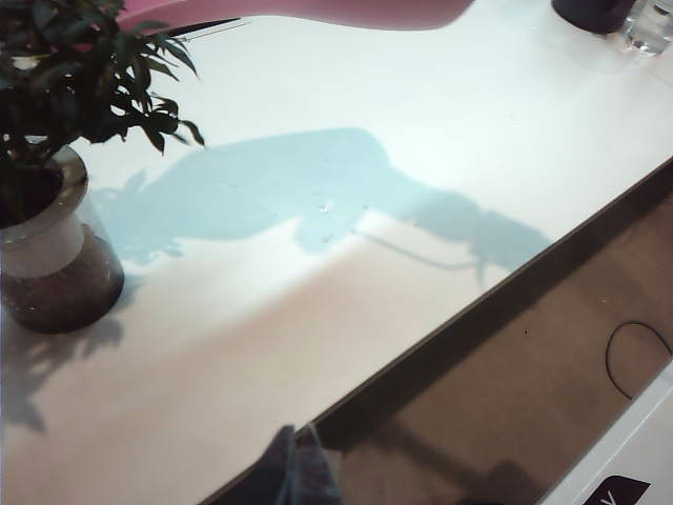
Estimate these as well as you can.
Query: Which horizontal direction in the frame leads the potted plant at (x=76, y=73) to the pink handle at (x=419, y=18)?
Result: right
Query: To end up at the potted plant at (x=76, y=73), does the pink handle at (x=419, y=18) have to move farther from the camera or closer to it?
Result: closer
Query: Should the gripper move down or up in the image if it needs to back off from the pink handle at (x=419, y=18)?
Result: down
